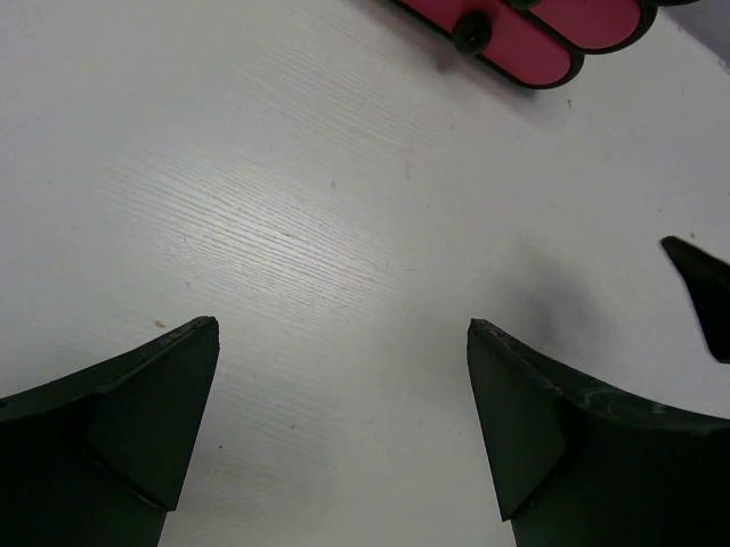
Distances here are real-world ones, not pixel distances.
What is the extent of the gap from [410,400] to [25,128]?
1.012 feet

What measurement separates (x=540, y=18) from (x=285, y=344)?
0.992 feet

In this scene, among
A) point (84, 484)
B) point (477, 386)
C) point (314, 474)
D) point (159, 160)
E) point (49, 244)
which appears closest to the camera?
point (84, 484)

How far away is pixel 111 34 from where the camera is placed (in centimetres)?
28.3

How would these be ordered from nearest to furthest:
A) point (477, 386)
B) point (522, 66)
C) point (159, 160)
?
point (477, 386) < point (159, 160) < point (522, 66)

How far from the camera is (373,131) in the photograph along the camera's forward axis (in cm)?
34.7

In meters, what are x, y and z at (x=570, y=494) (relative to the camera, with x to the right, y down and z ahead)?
(0.037, 0.038, 0.077)

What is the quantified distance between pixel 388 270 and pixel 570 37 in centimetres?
22.3

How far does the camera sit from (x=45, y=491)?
0.069 metres

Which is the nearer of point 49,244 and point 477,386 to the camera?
point 477,386

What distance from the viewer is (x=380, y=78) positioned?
353 mm

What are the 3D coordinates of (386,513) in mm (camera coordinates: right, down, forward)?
(22, 173, 326)

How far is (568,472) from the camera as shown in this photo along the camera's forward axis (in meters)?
0.078

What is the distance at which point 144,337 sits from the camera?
0.277 metres

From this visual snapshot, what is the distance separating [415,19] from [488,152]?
4.94 inches

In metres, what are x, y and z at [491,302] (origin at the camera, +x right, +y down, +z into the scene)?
(0.112, 0.021, 0.374)

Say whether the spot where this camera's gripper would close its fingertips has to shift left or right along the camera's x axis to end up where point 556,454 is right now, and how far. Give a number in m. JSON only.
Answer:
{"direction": "right", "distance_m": 0.042}

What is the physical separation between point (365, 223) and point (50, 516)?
283 millimetres

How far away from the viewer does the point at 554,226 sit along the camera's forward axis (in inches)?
16.02

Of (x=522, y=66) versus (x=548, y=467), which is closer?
(x=548, y=467)

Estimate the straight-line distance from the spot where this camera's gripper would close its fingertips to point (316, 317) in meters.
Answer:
0.171

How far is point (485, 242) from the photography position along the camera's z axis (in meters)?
0.377

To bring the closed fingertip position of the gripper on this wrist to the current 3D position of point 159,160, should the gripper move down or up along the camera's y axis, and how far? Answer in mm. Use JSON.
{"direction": "up", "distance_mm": 93}

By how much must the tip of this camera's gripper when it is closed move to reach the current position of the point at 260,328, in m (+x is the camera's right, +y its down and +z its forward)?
(-0.060, 0.018, 0.154)

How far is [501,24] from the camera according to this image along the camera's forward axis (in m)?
0.343

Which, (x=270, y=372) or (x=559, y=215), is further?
(x=559, y=215)

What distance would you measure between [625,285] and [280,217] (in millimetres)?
343
